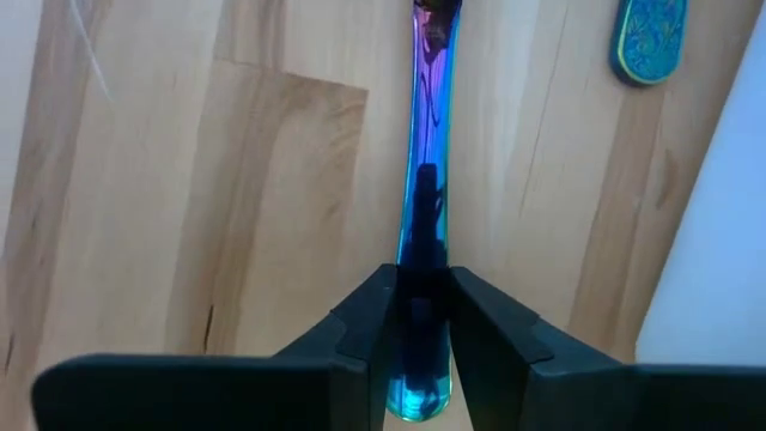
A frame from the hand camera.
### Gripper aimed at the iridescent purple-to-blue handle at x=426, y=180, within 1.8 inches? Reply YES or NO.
YES

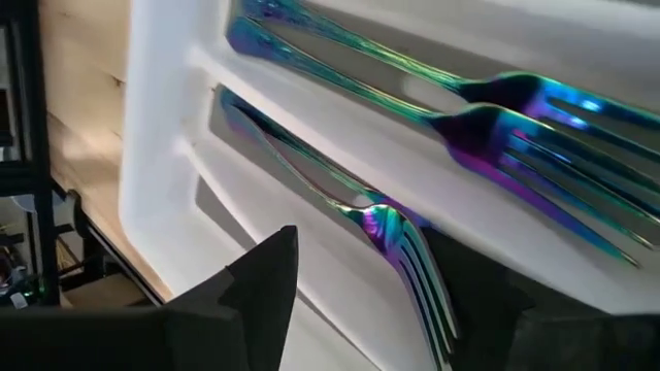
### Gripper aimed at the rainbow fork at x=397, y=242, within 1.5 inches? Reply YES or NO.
YES

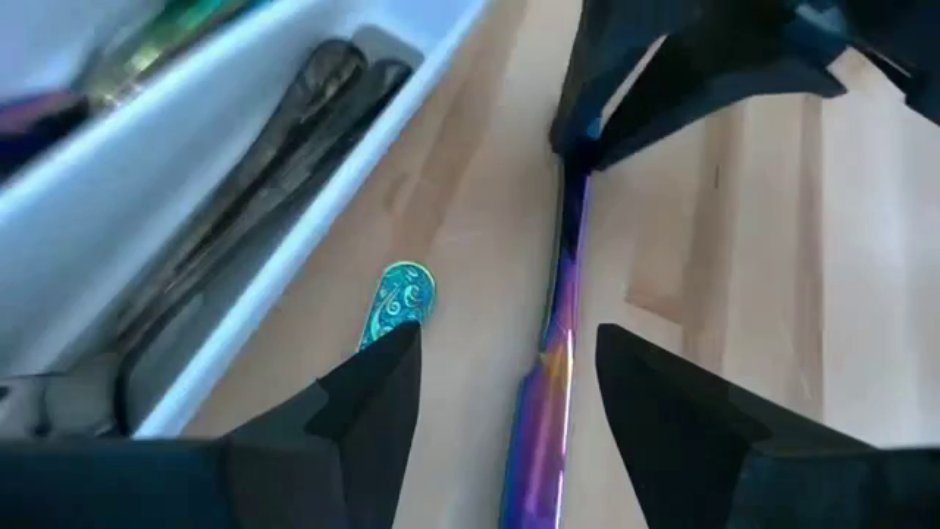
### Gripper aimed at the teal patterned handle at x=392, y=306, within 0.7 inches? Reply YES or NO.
NO

